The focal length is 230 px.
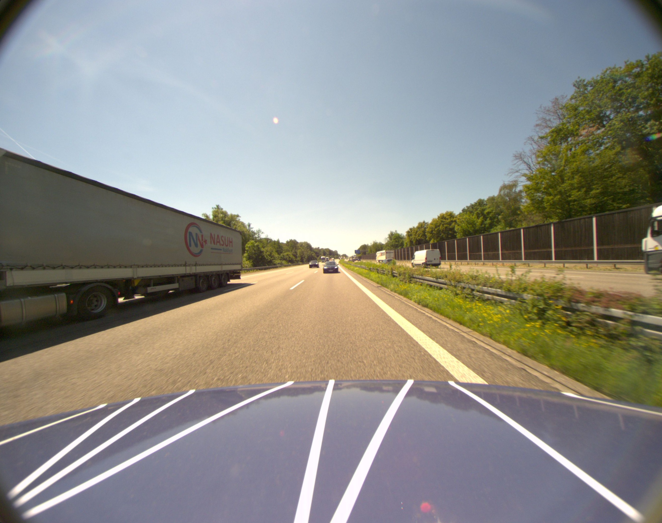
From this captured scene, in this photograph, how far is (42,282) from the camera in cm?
560

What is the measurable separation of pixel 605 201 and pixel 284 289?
30.6 metres

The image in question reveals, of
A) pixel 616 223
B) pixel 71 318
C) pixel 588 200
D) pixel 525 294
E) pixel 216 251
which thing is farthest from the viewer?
pixel 588 200

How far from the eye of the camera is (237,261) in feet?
57.1

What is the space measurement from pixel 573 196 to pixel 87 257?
1396 inches

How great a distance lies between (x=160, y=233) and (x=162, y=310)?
10.6ft

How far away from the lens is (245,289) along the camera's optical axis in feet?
47.4

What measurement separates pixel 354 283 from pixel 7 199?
561 inches

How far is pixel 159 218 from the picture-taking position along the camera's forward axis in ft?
31.4

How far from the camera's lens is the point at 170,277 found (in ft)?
33.2

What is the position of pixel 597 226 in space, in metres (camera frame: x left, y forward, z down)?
(-24.14, 21.18, -3.46)

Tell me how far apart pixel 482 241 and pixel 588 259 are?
15952 millimetres

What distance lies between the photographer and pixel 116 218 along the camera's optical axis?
25.1 ft

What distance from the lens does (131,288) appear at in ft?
28.4

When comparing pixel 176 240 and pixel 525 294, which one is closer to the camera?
pixel 525 294

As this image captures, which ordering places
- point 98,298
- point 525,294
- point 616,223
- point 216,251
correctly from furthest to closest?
point 616,223
point 216,251
point 98,298
point 525,294

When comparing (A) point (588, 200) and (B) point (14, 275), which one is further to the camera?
(A) point (588, 200)

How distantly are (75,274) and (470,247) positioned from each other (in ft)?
153

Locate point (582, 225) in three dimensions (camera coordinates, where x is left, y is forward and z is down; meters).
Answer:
(-24.13, 22.39, -3.73)

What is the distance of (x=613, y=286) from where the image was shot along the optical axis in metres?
10.3

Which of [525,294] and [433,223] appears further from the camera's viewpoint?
[433,223]

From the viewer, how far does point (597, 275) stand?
50.0 feet

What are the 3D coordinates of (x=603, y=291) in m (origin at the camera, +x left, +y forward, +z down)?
(-10.78, 9.24, 1.09)
